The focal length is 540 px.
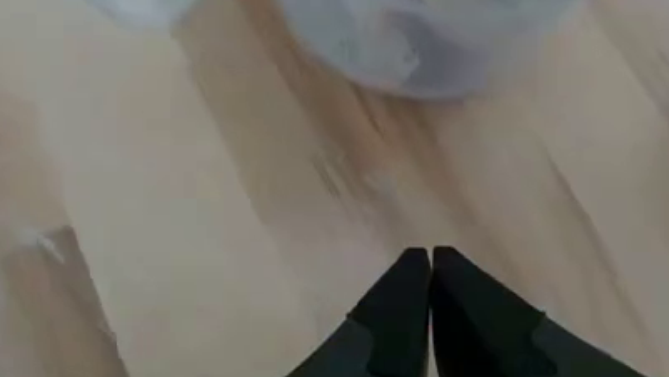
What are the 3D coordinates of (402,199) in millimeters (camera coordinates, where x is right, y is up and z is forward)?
(20, -3, 158)

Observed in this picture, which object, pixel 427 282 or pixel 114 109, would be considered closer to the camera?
pixel 427 282

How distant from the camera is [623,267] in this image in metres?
0.15

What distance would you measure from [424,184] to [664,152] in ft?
0.26

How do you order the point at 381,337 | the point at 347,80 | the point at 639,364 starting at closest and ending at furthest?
1. the point at 381,337
2. the point at 639,364
3. the point at 347,80

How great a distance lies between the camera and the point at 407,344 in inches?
2.58

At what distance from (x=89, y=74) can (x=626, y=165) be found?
167 mm

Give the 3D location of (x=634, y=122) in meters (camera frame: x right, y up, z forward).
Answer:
(0.097, 0.021, 0.167)

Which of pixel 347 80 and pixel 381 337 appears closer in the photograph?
pixel 381 337

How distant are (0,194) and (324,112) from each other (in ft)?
0.30

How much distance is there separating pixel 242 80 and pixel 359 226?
0.191ft

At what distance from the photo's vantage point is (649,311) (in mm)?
147

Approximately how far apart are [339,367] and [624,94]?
0.505 ft

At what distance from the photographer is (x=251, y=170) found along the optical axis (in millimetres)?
160

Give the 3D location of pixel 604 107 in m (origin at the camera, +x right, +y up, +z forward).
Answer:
(0.088, 0.026, 0.169)

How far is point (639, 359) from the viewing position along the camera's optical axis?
0.14 meters

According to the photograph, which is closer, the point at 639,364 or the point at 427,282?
the point at 427,282

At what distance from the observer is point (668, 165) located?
16.2 centimetres

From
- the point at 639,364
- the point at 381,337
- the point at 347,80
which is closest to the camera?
the point at 381,337

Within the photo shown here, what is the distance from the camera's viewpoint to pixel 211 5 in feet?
0.58

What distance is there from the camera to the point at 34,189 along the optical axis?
6.17 inches

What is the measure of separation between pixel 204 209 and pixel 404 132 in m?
0.06

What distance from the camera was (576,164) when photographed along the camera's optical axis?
162mm
